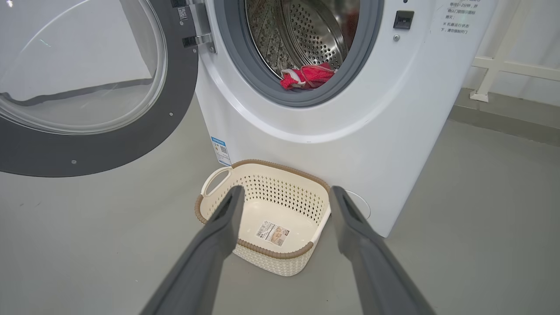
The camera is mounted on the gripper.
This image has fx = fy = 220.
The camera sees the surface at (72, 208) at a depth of 71.7 cm.
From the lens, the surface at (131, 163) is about 89.3 cm away.
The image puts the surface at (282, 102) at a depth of 49.1 cm.
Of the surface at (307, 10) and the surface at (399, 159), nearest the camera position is the surface at (399, 159).
